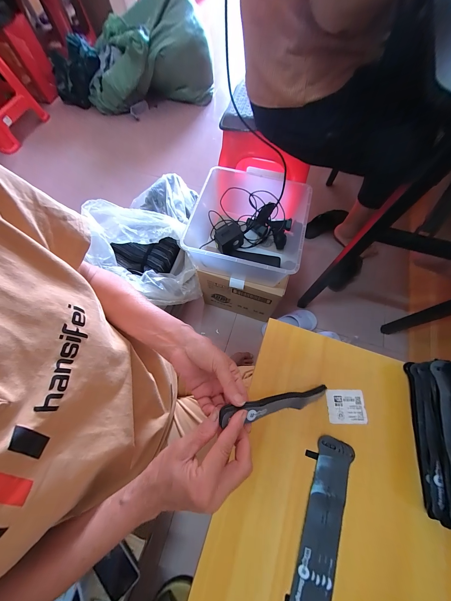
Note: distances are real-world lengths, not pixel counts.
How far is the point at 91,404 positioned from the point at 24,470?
0.065 m

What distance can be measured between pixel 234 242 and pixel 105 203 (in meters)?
0.387

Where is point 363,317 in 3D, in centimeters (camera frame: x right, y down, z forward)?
(59.1, 7.2, 93.1)

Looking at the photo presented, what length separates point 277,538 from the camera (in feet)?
0.954

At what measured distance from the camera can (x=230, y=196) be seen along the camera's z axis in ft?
2.329

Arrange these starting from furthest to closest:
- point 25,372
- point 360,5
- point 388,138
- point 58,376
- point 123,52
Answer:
point 123,52, point 388,138, point 360,5, point 58,376, point 25,372

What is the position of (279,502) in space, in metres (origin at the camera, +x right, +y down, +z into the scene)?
(0.075, 0.283, 0.305)

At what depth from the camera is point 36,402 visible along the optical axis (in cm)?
17.5

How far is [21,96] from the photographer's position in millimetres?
1370

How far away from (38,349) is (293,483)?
0.361 m

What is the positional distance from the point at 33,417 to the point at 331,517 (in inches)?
14.99

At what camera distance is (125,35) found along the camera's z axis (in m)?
1.347

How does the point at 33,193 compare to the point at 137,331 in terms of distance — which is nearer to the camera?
the point at 33,193

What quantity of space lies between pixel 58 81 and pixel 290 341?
2.315 m

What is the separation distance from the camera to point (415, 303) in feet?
2.860

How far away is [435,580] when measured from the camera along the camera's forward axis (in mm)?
293

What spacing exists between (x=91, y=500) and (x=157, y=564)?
2.177 feet

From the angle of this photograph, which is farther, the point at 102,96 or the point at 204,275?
the point at 102,96

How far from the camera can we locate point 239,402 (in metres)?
0.246

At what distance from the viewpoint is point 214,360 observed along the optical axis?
26.6cm

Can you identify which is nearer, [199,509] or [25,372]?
[25,372]

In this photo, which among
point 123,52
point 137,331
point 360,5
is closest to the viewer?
point 137,331

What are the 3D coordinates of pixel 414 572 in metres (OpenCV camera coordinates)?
(0.256, 0.369, 0.296)
